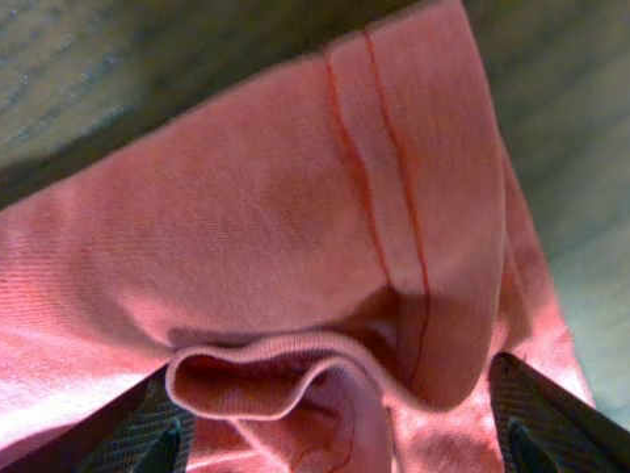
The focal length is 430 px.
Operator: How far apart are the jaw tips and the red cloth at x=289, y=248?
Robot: 3.7 centimeters
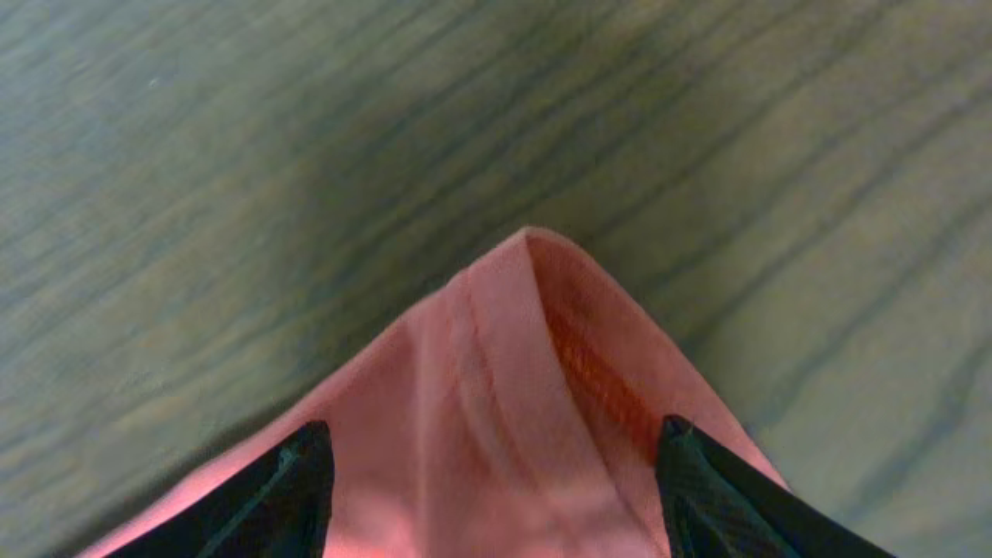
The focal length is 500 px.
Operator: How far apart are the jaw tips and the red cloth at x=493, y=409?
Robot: 1.1 centimeters
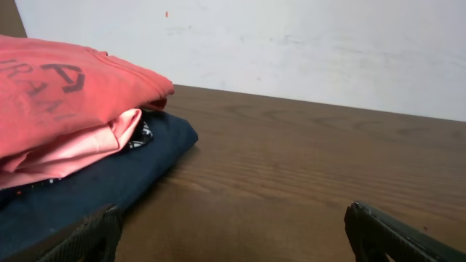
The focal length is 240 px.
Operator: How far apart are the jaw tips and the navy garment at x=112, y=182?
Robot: 18.8 centimeters
